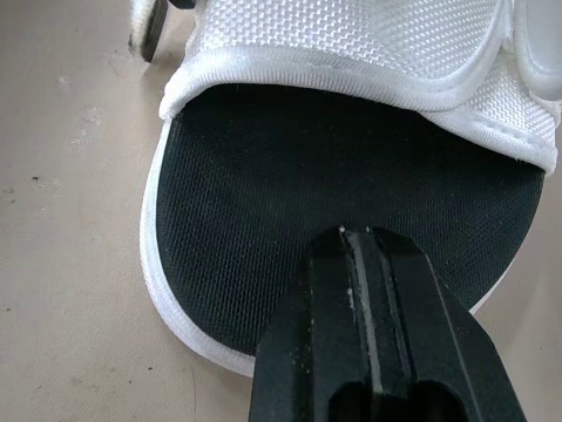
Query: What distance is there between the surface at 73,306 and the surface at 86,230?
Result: 0.7 inches
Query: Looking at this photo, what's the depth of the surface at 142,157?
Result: 5.0 inches
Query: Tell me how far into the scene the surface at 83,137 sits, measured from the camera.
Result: 5.0 inches
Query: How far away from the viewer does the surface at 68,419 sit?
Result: 4.1 inches
